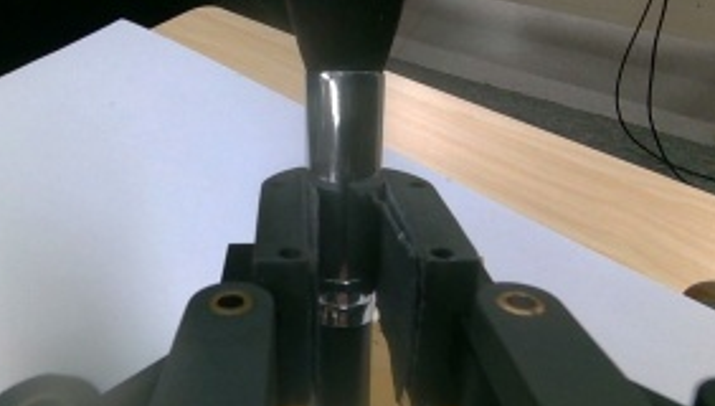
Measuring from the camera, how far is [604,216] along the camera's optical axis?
0.339m

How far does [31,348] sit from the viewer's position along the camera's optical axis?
0.259 m

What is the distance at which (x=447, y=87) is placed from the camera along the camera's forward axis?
167.5cm

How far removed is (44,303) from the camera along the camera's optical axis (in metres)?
0.279

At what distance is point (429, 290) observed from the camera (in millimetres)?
73

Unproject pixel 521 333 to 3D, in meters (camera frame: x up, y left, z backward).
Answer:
(-0.015, -0.018, -0.065)

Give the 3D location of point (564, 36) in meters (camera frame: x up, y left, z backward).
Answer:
(0.451, -0.552, -1.542)

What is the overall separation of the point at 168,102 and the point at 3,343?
216 millimetres

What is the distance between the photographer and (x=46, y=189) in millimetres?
345

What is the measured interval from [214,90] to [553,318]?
0.395 m

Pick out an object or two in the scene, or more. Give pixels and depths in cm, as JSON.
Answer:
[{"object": "makeup brush", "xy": [343, 31], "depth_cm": 8.3}]

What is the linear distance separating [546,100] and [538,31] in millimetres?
191

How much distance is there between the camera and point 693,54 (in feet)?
4.364

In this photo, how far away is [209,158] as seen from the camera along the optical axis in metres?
0.362

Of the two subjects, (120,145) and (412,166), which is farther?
(120,145)

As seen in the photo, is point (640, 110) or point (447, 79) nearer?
point (640, 110)

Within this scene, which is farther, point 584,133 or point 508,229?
point 584,133

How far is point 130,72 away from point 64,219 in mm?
177
